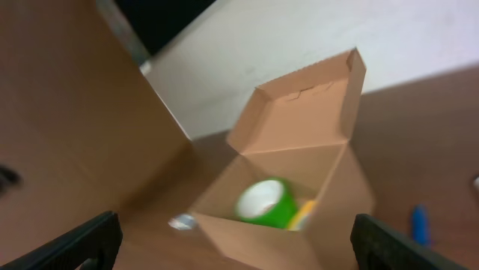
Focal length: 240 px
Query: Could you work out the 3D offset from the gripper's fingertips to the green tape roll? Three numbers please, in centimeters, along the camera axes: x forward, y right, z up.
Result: 31.3, 3.1, -8.6
